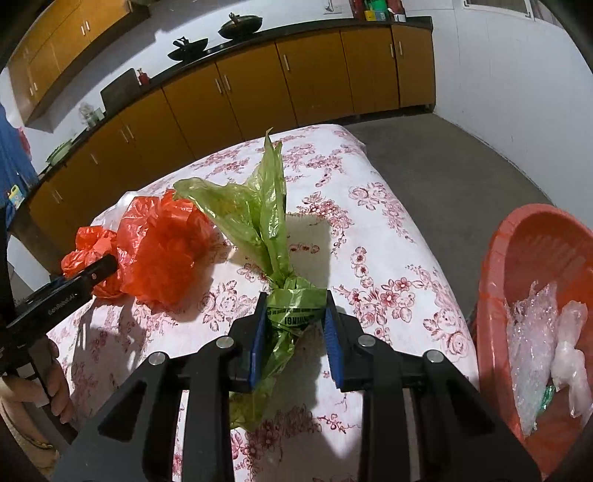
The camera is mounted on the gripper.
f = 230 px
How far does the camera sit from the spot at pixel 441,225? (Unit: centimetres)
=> ~75.0 centimetres
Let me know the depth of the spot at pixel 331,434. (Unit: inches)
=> ~3.3 inches
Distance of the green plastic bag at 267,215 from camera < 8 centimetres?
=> No
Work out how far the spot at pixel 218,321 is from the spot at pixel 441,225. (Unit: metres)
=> ~0.866 metres
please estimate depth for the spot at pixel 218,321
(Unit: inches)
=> ~5.8 inches
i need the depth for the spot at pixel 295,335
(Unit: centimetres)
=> ~10.2 centimetres
